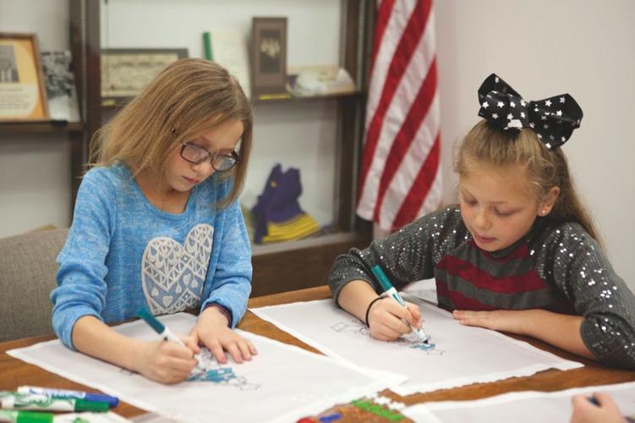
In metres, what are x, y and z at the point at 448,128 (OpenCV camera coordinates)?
(0.61, -0.39, 3.85)

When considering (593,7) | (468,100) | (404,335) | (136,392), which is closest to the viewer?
(136,392)

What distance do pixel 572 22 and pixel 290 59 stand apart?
1289 millimetres

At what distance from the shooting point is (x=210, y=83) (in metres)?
1.65

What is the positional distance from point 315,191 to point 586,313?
261 cm

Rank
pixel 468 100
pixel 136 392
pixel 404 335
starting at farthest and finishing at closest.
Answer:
pixel 468 100
pixel 404 335
pixel 136 392

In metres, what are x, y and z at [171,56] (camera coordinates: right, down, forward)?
(-0.61, -0.65, 3.46)

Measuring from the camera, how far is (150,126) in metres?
1.64

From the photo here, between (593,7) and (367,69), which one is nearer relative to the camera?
(593,7)

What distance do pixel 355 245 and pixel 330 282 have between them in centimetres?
235

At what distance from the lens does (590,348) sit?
1517mm

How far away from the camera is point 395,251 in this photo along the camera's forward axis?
1.87 m

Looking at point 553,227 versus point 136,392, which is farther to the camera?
point 553,227

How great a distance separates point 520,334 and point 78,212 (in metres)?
0.90

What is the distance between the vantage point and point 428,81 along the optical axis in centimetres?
372

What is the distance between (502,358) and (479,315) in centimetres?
19

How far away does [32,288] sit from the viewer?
181 centimetres

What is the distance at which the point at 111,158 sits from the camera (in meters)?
1.71

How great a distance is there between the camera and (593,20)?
10.2ft

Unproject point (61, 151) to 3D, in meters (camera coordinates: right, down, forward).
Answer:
(-1.03, -0.24, 3.33)

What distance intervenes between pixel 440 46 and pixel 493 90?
2256mm

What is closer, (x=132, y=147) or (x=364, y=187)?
(x=132, y=147)

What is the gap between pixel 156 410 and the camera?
1222 mm
